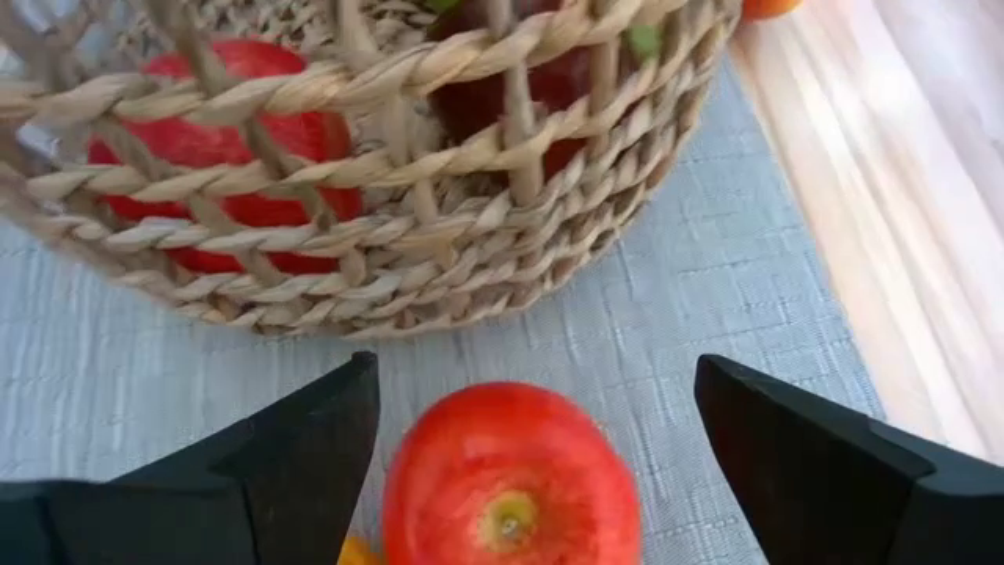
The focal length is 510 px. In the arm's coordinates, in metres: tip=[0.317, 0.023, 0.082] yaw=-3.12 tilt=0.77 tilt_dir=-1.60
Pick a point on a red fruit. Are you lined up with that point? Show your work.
Red fruit: pixel (510, 493)
Where the gripper would land if lowered vertically: (531, 398)
Offset right in the picture ≈ -0.007 m
Offset up in the picture ≈ -0.024 m
Picture right, in the arm's axes = (cos(yaw), sin(yaw)) = (cos(-3.12), sin(-3.12)) = (-1.000, -0.022)
Picture up, in the arm's axes = (-sin(yaw), cos(yaw)) = (0.022, -1.000)
Move = offset right · picture right + offset up · picture up = -0.007 · (-1.000, -0.022) + (-0.024) · (0.022, -1.000) = (0.006, 0.024) m
Goal = tip + move = (0.317, 0.023) + (0.006, 0.024) = (0.323, 0.047) m
Length of the move = √(0.006² + 0.024²) = 0.025 m
Lined up (within 0.02 m)? 0.025 ≥ 0.02, so no
